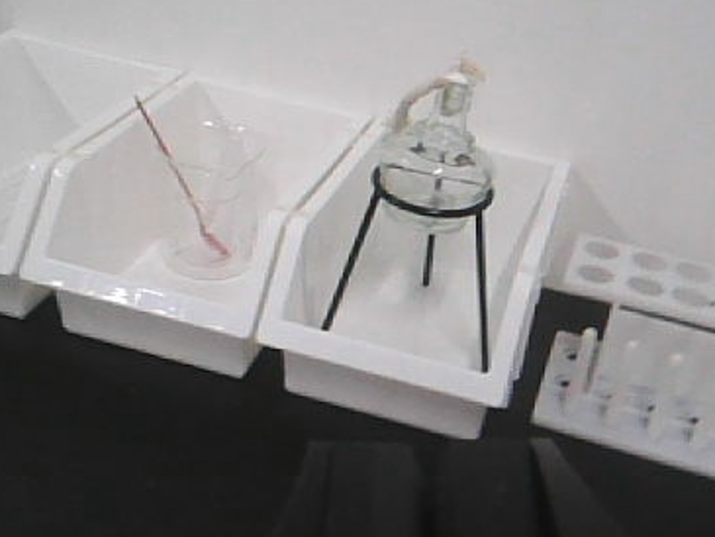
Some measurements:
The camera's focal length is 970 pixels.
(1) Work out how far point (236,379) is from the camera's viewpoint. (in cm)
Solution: About 65.0 cm
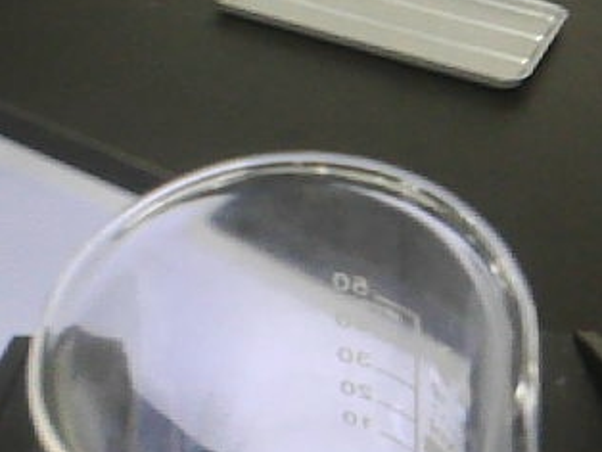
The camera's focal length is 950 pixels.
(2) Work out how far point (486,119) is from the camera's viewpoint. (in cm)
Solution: About 60.0 cm
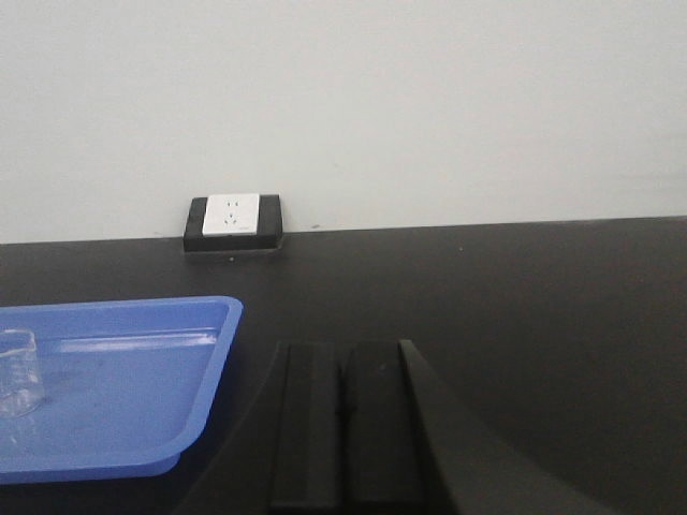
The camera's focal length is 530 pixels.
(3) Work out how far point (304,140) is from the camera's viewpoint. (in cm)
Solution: About 87.4 cm
